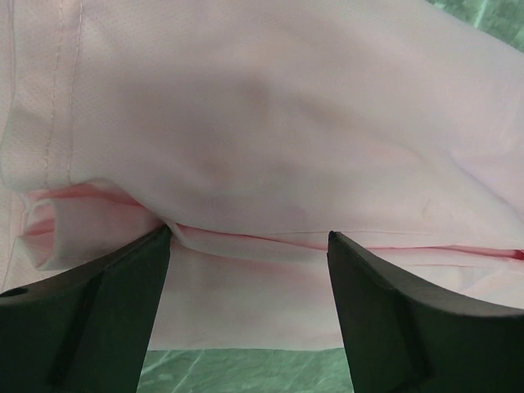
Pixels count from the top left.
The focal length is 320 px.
With respect to the gripper tips, the lateral displacement of the fabric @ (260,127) is 0.5 cm right.
